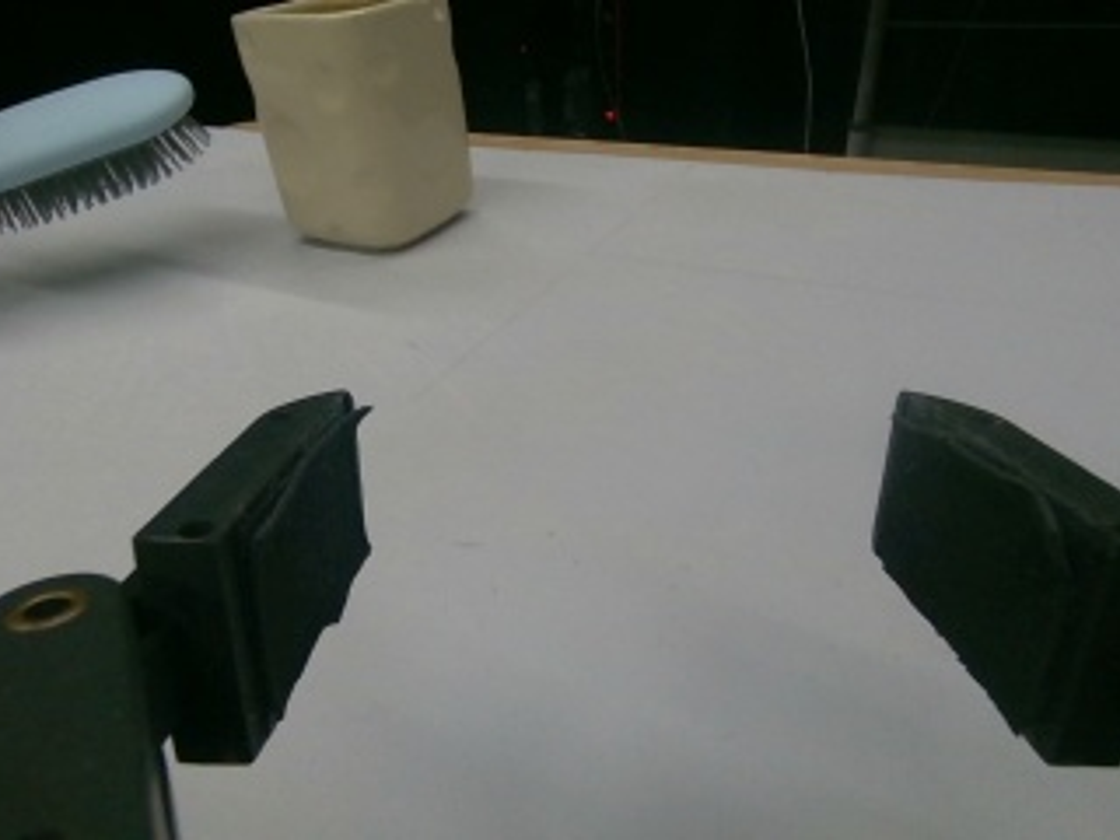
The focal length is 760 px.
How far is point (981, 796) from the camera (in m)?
0.14
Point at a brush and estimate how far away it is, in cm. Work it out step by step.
Location: (99, 138)
Endpoints: (3, 115), (20, 229)
Apparent size = sqrt((20 - 3)^2 + (229 - 115)^2) = 115 px
Real size: about 5.0 cm
Distance = focal length * real size / apparent size = 760 * 5.0 / 115 = 33.0 cm
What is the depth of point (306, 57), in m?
0.33
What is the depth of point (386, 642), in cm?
17.8
